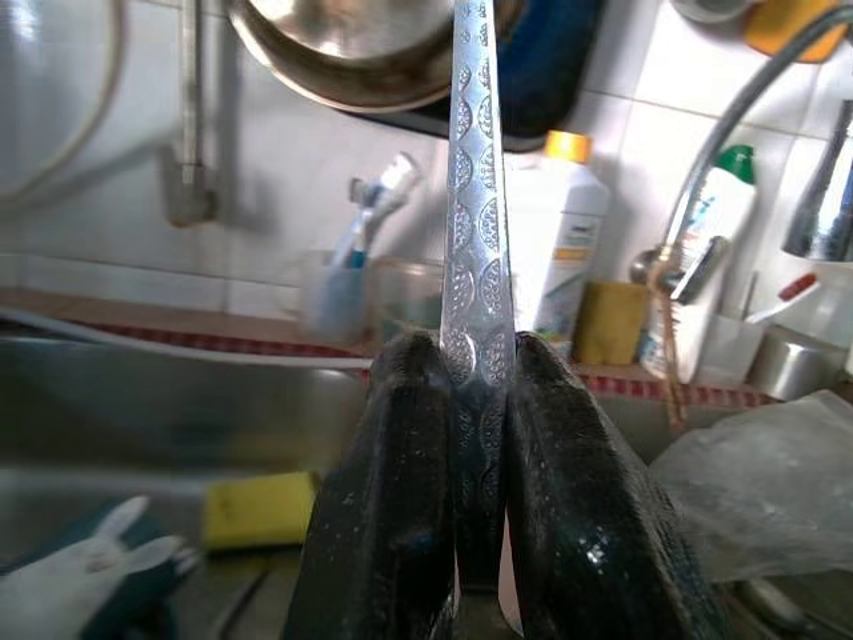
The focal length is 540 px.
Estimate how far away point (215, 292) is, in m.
0.534
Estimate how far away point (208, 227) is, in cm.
51.3
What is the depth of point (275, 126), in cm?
49.1
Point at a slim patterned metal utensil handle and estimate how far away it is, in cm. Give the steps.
Location: (477, 334)
Edges: (444, 294), (511, 294)
Size in pixels = 511 − 444 = 67 px
Actual size ≈ 1.2 cm
Distance from the camera = focal length × actual size / size in pixels = 540 × 1.2 / 67 = 9.7 cm
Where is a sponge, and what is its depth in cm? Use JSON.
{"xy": [256, 512], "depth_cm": 46.3}
